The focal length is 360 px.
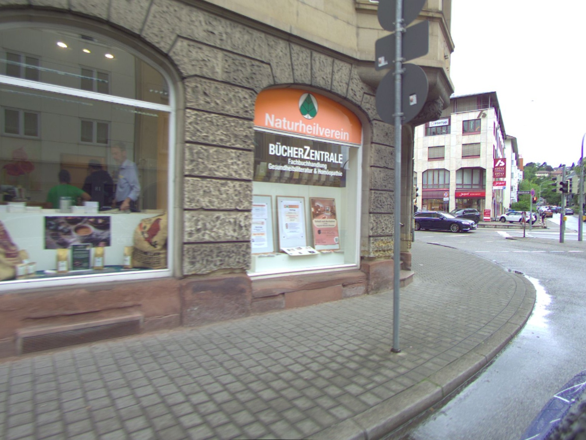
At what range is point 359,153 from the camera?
21.1 feet

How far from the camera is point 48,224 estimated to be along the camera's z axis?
3.95 metres

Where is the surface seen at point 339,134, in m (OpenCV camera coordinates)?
(0.76, -1.36, 6.06)

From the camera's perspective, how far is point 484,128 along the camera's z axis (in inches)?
1893

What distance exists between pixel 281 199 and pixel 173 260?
2.13 m

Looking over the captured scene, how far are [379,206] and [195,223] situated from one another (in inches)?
132

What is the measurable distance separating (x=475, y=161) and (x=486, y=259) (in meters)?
42.1

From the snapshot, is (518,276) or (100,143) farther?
(518,276)

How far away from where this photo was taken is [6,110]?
686 cm

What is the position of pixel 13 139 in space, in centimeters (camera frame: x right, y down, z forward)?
(-555, -154, 691)

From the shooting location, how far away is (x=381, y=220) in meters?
6.38

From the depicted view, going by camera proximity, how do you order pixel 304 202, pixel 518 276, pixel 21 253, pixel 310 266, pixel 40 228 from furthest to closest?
pixel 518 276 → pixel 304 202 → pixel 310 266 → pixel 40 228 → pixel 21 253

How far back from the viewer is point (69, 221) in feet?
13.5

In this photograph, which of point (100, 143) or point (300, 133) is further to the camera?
point (100, 143)

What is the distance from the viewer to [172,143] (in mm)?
4321

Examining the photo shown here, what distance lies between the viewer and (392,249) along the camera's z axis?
799 centimetres

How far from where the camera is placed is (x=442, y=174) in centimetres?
5126

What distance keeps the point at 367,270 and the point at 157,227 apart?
11.9 ft

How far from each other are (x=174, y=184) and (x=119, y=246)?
41.8 inches

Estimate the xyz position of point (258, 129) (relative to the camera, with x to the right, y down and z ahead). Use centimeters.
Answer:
(-49, -124, 514)

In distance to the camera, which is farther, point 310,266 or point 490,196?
point 490,196

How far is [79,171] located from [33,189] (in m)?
1.87

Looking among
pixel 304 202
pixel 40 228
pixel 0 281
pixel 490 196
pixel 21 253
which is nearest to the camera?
pixel 0 281
